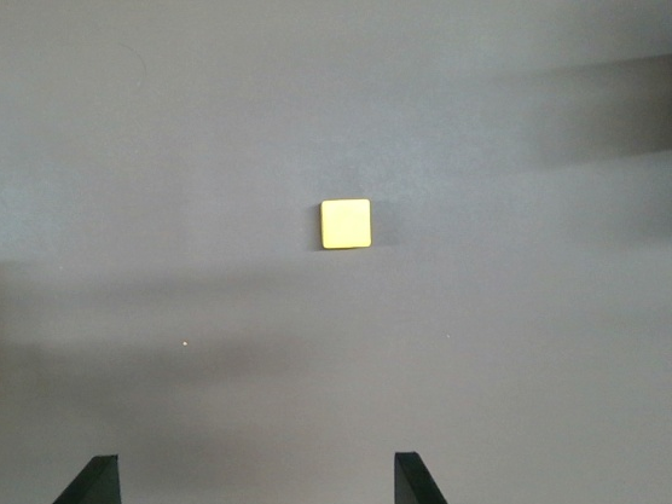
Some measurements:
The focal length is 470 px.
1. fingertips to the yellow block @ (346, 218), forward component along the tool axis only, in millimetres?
331 millimetres from the fingertips.
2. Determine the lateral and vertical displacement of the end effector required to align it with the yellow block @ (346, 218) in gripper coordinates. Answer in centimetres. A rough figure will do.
Move the gripper 7 centimetres right and 10 centimetres up.
